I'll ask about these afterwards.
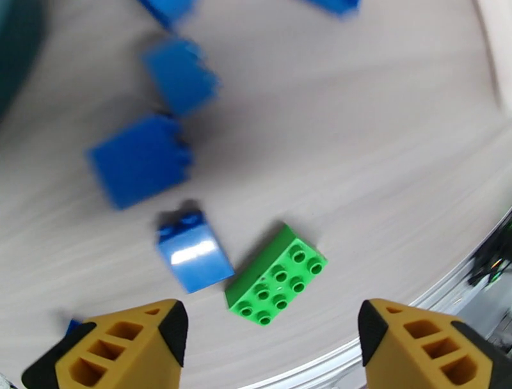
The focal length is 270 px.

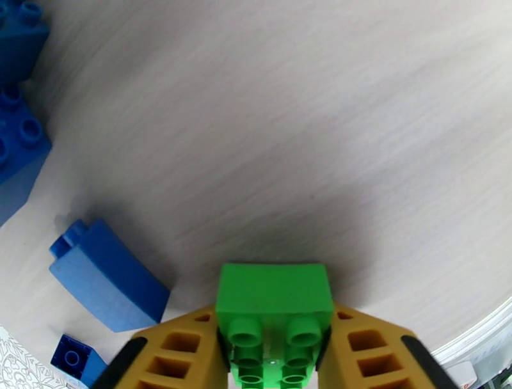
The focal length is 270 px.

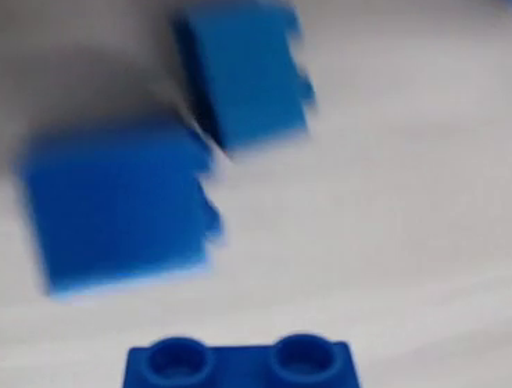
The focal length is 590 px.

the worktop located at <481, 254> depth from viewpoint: 19.8 cm.
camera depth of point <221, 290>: 16.9 cm.
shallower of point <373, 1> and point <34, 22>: Point <34, 22>.
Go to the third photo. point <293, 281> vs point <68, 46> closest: Point <68, 46>.
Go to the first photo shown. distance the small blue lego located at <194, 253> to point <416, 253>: 19.4 cm.
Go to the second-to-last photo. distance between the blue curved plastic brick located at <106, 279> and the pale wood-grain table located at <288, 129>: 6.5 cm.
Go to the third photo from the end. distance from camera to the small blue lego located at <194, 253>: 13.8 cm.
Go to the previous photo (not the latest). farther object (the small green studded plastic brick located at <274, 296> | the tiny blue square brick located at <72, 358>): The tiny blue square brick.
